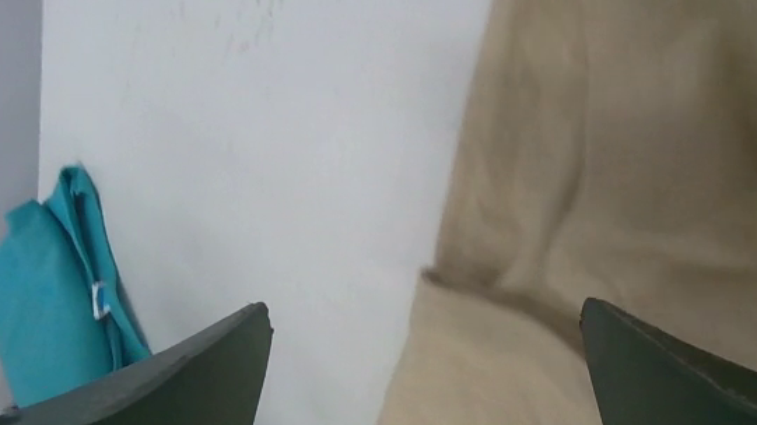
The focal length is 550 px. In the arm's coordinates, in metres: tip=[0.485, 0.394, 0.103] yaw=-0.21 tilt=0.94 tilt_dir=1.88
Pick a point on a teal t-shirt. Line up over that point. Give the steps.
Teal t-shirt: at (51, 285)
Going straight down, the gripper lands at: (538, 279)
Error right in the image ≈ -0.402 m
Error up in the image ≈ -0.037 m
Image right, in the arm's axes = (cos(yaw), sin(yaw)) = (cos(-0.21), sin(-0.21)) = (0.978, -0.208)
Image up, in the arm's axes = (-sin(yaw), cos(yaw)) = (0.208, 0.978)
Move = error right * image right + error up * image up = -0.402 * (0.978, -0.208) + (-0.037) * (0.208, 0.978) = (-0.401, 0.047) m
New position = tip + move = (0.485, 0.394) + (-0.401, 0.047) = (0.084, 0.441) m
Distance to move = sqrt((-0.401)^2 + 0.047^2) = 0.404 m
Lined up already (within 0.02 m)? 0.404 >= 0.02, so no
